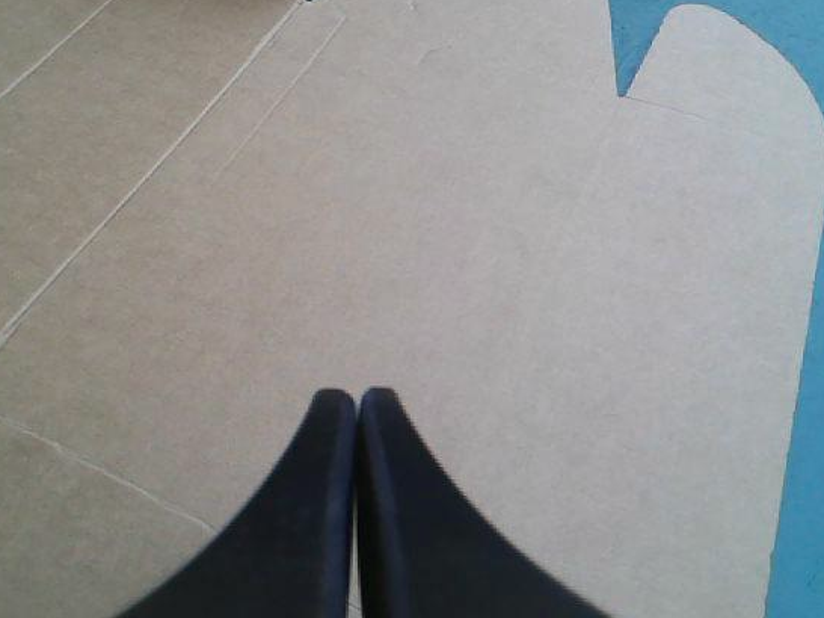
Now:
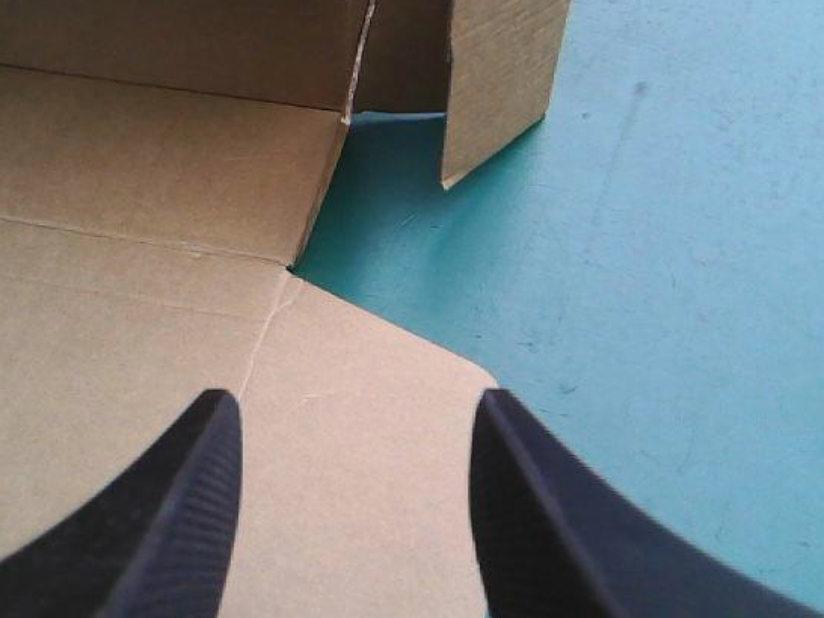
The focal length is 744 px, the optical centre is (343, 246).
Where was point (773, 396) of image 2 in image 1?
out of view
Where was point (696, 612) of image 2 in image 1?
on the gripper
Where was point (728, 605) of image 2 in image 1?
on the gripper
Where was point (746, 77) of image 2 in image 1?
out of view
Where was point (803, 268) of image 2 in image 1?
out of view
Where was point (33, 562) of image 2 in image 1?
on the gripper
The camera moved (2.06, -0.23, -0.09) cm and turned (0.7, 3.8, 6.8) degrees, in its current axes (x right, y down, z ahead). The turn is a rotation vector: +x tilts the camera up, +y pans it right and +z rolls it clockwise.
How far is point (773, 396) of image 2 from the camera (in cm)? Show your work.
Match in image 1: out of view, so can't triangulate
Depth: about 28.7 cm
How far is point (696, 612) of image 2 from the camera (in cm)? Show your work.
Match in image 1: it moves with the camera, so can't triangulate
Depth: about 6.3 cm
